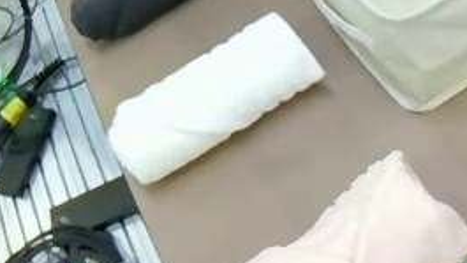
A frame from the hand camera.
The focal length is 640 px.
how long is the white roll near 219,94
I need it in centimetres.
Answer:
21.4 cm
Hey, how wide's the white roll near 219,94 in centimetres?
Answer:
8.1 cm
I'd like to know which is nearer the camera: the pink towel or the white roll near 219,94.
Answer:
the pink towel
Determine the distance from the pink towel near 386,237 to the white roll near 219,94. I need it in centimetres.
Answer:
22.7 cm
